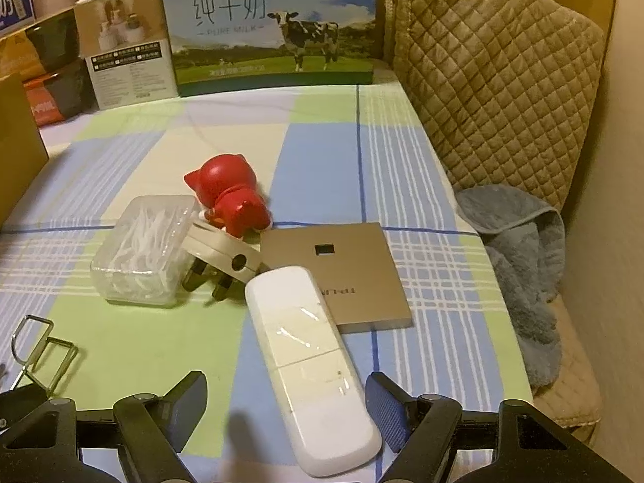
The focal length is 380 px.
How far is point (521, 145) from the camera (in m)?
0.563
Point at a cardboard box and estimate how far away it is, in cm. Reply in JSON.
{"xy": [282, 16], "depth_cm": 39.7}
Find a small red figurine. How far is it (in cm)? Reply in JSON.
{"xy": [223, 184], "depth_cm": 26.4}
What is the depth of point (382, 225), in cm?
27.7
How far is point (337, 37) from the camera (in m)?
0.419
